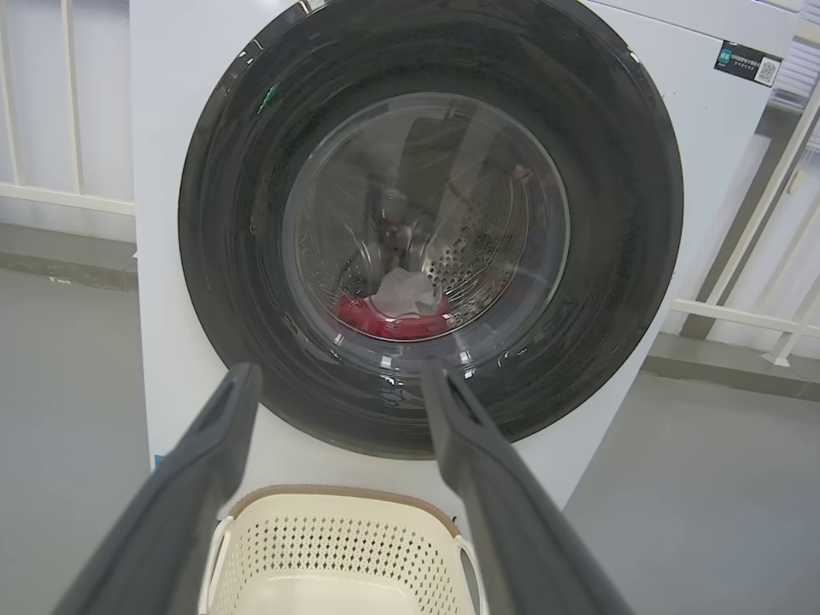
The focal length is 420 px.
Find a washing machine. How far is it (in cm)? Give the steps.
Position in the image: (436, 167)
Opposite edges: (138, 261), (691, 261)
Apparent span = 691 − 138 = 553 px
Actual span ≈ 55.6 cm
Distance from the camera = focal length × actual span / apparent span = 420 × 55.6 / 553 = 42.2 cm
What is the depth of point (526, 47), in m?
0.310
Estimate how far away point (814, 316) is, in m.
0.980
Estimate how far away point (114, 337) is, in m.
0.952
